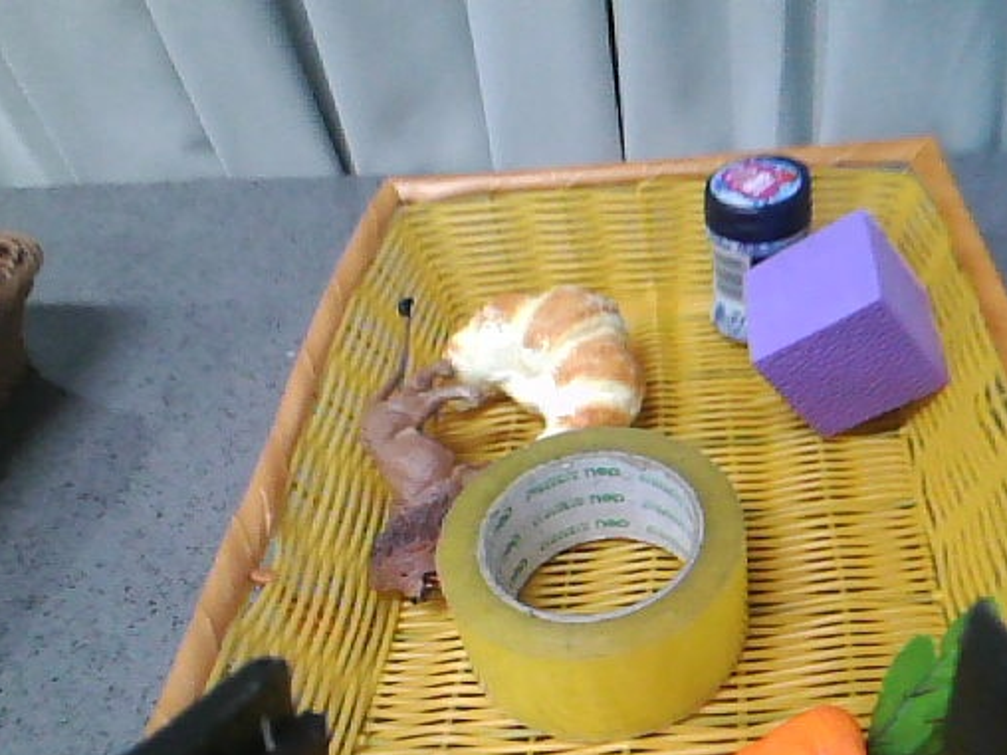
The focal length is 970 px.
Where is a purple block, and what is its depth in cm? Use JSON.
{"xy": [841, 327], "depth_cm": 38.2}
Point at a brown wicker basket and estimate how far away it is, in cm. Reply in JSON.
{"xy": [16, 268], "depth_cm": 49.2}
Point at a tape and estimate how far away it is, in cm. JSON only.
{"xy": [617, 674], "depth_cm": 31.5}
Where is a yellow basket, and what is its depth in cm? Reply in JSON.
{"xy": [956, 500], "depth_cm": 37.5}
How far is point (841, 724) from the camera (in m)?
0.286
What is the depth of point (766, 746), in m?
0.285
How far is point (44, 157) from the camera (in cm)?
69.0
